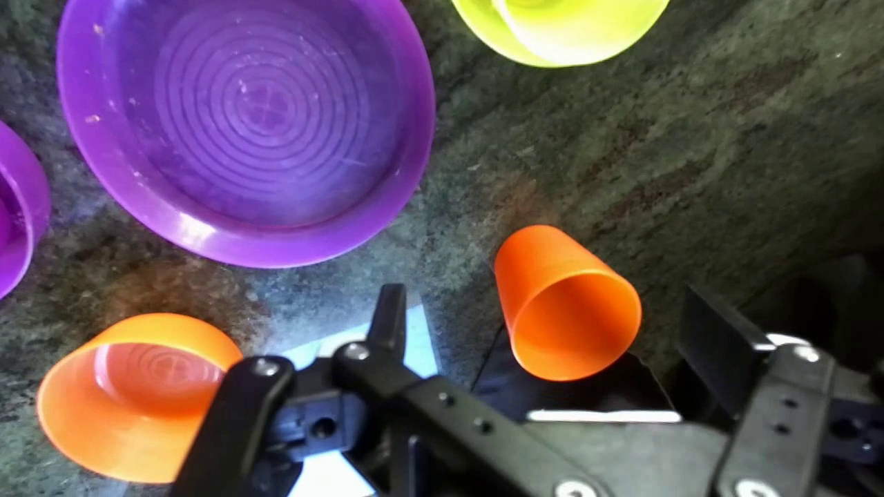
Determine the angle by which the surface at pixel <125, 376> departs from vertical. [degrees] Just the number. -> 82
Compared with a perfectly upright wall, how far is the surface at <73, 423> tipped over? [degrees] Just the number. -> 14
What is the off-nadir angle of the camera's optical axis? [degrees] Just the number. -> 29
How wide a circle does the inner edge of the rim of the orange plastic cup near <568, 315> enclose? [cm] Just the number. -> 7
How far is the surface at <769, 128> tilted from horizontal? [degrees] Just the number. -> 0
